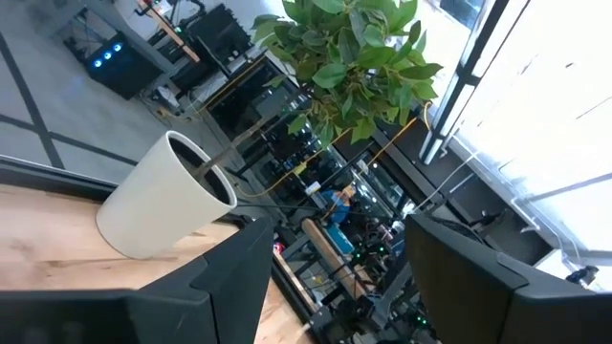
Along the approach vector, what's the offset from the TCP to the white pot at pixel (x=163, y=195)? Approximately 24 centimetres
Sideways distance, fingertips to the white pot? 18 centimetres to the left
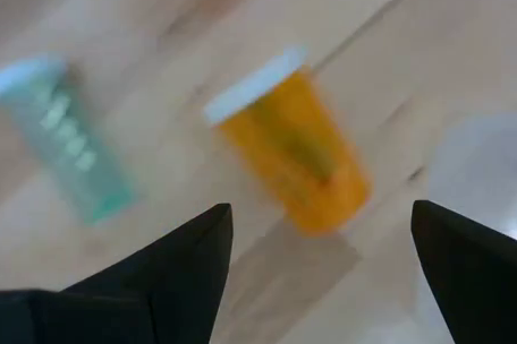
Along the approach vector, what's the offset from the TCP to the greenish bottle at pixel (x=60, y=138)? Approximately 5 centimetres
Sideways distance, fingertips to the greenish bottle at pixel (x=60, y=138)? 10 centimetres to the left
